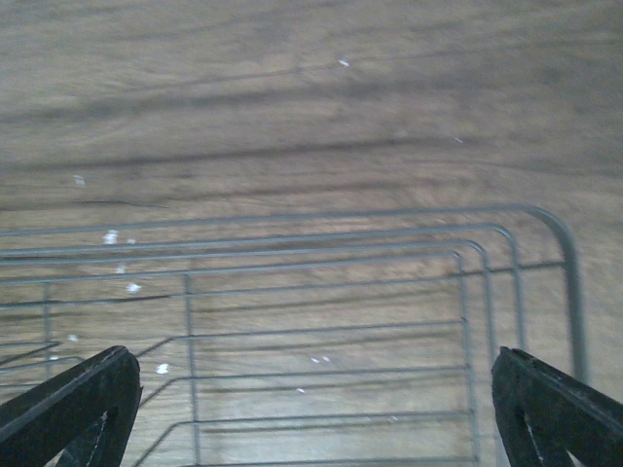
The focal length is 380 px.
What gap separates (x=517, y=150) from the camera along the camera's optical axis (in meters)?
0.277

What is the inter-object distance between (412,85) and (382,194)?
0.086 m

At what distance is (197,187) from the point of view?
296 millimetres

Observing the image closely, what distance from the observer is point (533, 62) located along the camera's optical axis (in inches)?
10.97

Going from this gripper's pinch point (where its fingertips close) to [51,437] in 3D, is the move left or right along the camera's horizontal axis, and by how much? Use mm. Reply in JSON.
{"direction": "left", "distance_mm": 46}

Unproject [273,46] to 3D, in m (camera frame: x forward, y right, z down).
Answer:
(0.296, -0.029, -0.147)

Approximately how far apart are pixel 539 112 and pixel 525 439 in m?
0.267

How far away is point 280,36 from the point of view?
0.972 feet

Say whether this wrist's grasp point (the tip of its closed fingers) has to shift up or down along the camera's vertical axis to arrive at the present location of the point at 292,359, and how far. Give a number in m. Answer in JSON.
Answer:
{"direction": "down", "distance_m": 0.060}

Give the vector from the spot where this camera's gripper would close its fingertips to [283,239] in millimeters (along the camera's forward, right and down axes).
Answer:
(193, -21, -30)

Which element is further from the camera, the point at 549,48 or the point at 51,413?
the point at 549,48

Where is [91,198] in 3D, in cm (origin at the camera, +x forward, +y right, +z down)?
(30.3, -17.6, -2.8)

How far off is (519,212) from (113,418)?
0.280 metres

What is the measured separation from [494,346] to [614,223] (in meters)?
0.123

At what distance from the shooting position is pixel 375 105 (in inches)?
11.32

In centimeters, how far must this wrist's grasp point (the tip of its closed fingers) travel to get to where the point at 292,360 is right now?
19.8

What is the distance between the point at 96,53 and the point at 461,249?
0.329 m

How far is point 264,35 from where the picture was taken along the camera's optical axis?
29.7 centimetres

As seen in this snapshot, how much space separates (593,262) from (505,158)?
0.096 m

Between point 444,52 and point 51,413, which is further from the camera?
point 444,52

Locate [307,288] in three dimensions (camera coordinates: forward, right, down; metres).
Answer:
(0.285, -0.002, 0.041)

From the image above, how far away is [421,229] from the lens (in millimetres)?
280

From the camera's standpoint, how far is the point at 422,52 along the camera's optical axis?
0.939ft

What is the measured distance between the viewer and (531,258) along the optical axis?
0.273 m

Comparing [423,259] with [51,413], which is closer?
[51,413]
